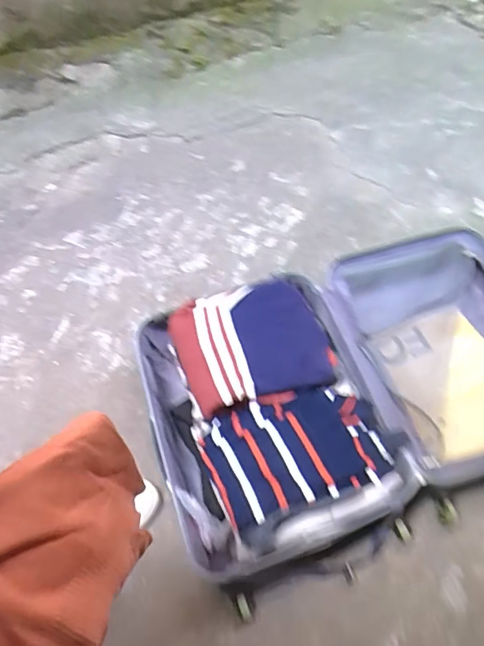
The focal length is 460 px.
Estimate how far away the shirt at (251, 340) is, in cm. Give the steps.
Edge pixels: (181, 368), (323, 327)
Real span ≈ 32.9 cm
Span in pixels = √((323 - 181)² + (368 - 327)²) = 148 px
Depth = focal length × real span / span in pixels = 460 × 32.9 / 148 = 102.3 cm
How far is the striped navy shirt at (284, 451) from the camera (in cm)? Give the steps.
Edge pixels: (210, 481), (377, 420)
Real span ≈ 35.1 cm
Span in pixels = √((377 - 210)² + (481 - 420)²) = 178 px
Depth = focal length × real span / span in pixels = 460 × 35.1 / 178 = 90.7 cm
